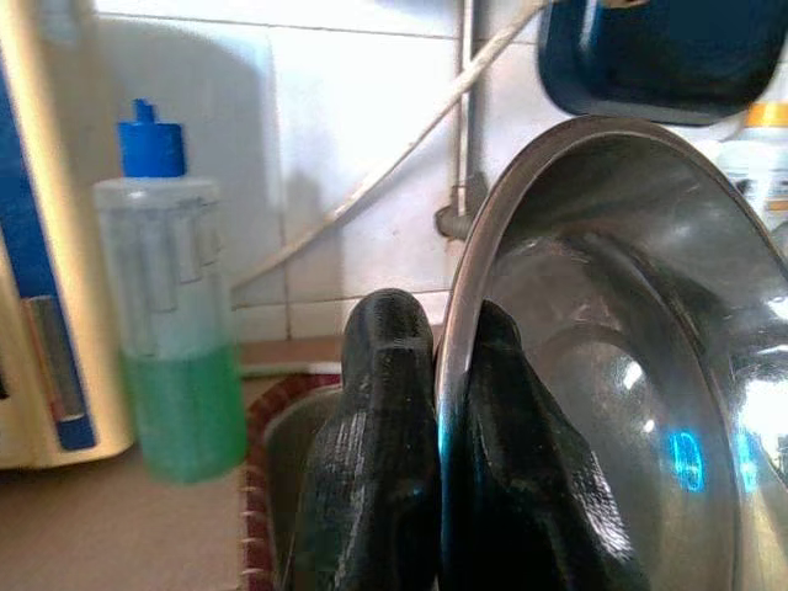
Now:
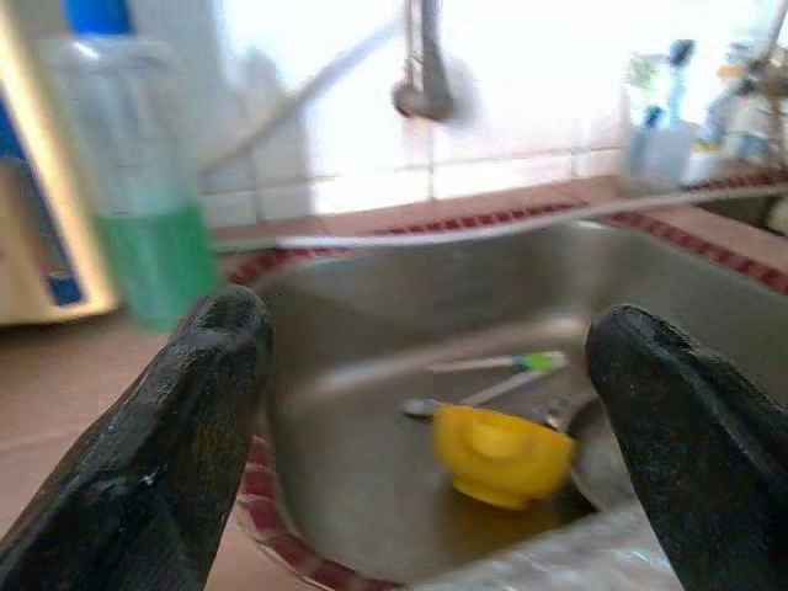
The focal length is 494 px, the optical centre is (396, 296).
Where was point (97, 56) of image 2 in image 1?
[145, 199]
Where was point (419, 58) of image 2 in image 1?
[463, 184]
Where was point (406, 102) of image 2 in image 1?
[447, 225]
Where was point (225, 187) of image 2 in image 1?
[257, 303]
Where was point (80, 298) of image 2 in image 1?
[90, 441]
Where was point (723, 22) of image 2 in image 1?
[769, 160]
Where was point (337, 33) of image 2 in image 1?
[383, 159]
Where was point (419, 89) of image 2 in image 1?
[461, 212]
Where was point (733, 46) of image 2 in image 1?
[780, 182]
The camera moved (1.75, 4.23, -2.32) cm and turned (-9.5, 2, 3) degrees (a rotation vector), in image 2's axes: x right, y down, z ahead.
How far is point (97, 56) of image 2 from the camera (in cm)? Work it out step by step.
Same point in image 1: (145, 199)
Lens distortion: small
Corrected for the turn = (145, 199) rotated by (9.5, -2, -3) degrees = (103, 122)
Disparity in y = 122 − 56 = 66 px
Pixels from centre = 122 − 296 = -174 px
Depth = (focal length × move down − pixels from centre × move ahead) / disparity = (494 × 4.23 − (-174) × (-2.32)) / 66 = (2089.62 − 403.68) / 66 = 1685.94 / 66 = 25.5 cm
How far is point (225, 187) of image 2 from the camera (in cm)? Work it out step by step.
Same point in image 1: (257, 303)
Lens distortion: small
Corrected for the turn = (257, 303) rotated by (9.5, -2, -3) degrees = (235, 228)
Disparity in y = 228 − 187 = 41 px
Pixels from centre = 228 − 296 = -68 px
Depth = (focal length × move down − pixels from centre × move ahead) / disparity = (494 × 4.23 − (-68) × (-2.32)) / 41 = (2089.62 − 157.76) / 41 = 1931.86 / 41 = 47.1 cm
